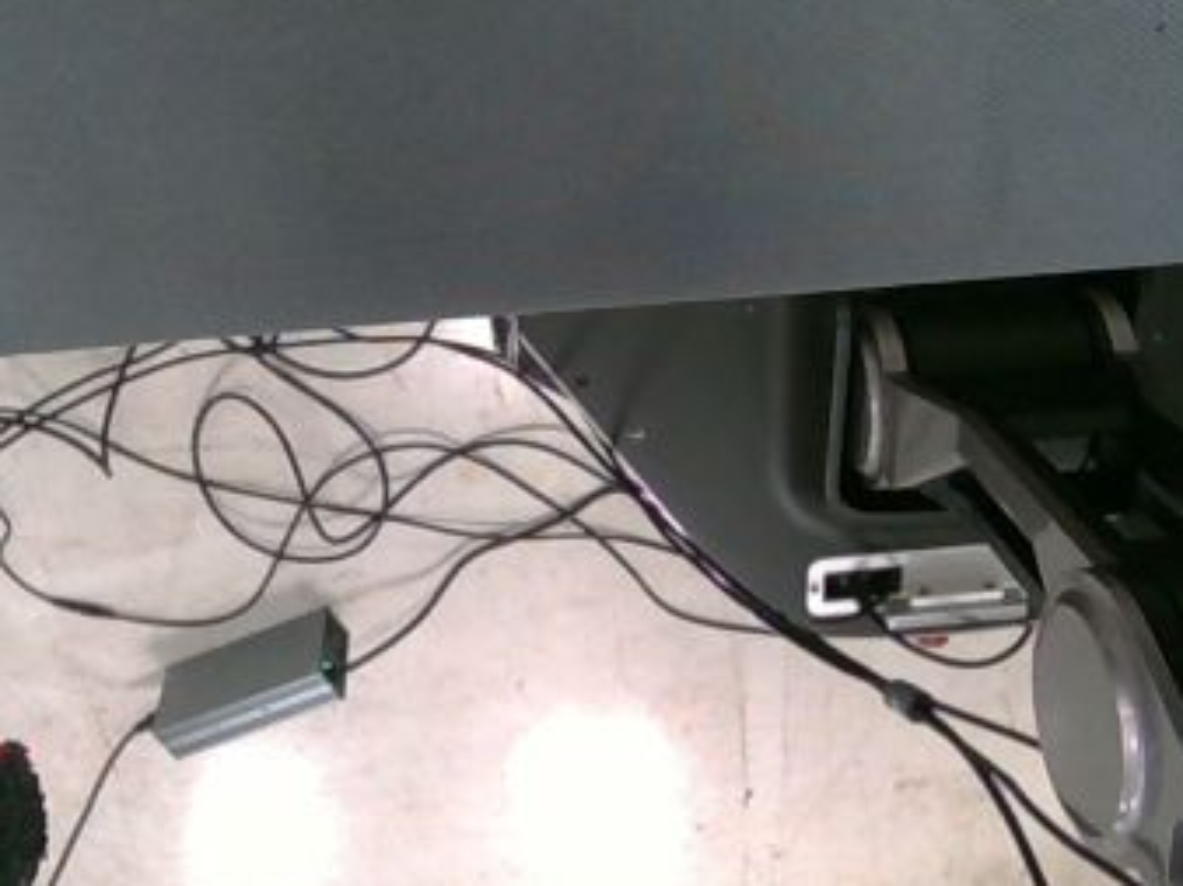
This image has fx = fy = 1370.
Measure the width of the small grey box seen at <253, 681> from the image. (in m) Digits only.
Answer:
0.10
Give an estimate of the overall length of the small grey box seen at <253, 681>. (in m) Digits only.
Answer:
0.22
